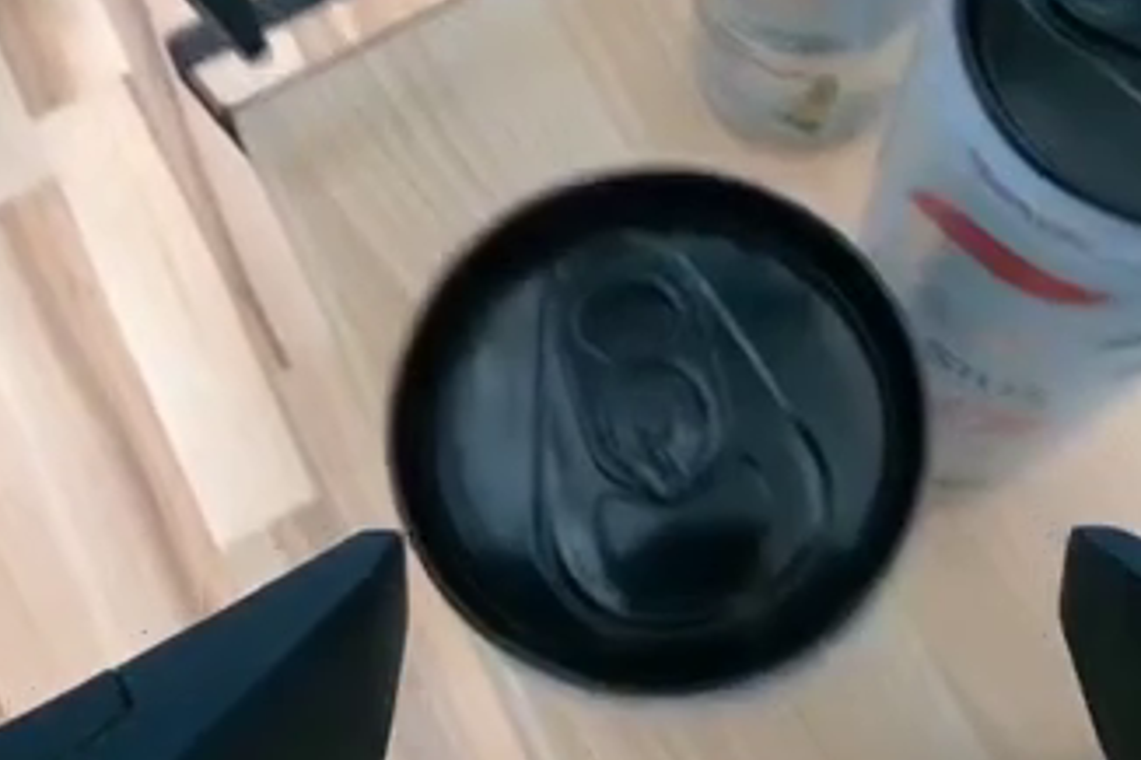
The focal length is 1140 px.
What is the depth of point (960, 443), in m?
0.204
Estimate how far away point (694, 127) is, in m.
0.295
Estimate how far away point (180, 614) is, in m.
0.415
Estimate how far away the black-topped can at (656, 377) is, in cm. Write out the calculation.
Actual size ~ 5.3 cm
Endpoints: (656, 173), (656, 695)
Apparent size = 695 - 173 = 522 px
Depth = focal length * actual size / apparent size = 1140 * 5.3 / 522 = 11.6 cm
